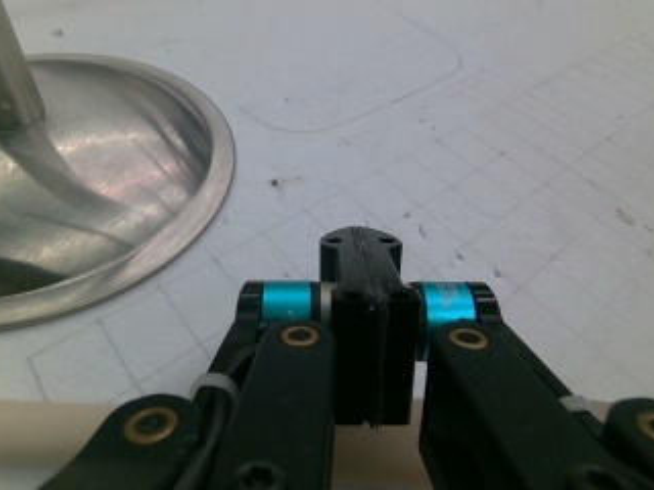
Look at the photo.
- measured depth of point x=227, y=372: 7 centimetres
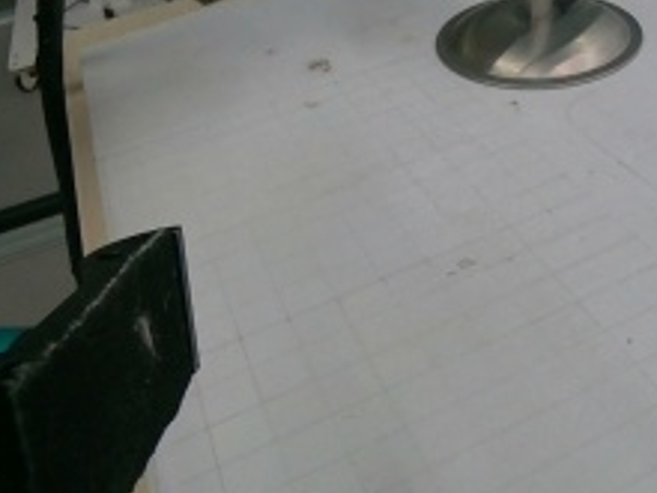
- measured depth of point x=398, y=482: 23 centimetres
